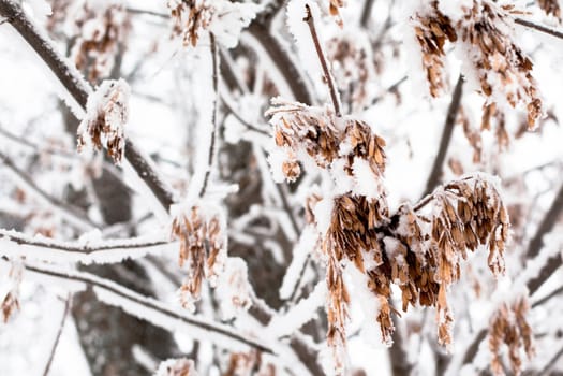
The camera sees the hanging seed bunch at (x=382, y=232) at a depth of 89 centimeters.
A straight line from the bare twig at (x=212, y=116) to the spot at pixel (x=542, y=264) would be 64 centimeters long.
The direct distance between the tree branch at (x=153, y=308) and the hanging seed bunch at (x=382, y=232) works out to 43 centimeters.
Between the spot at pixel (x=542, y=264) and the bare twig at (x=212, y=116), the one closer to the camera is the bare twig at (x=212, y=116).
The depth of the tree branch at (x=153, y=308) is 119 centimeters.
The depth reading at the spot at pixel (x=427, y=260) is 88 centimeters.
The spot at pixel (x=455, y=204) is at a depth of 89 centimeters.
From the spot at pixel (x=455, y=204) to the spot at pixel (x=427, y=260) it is 7 centimeters.
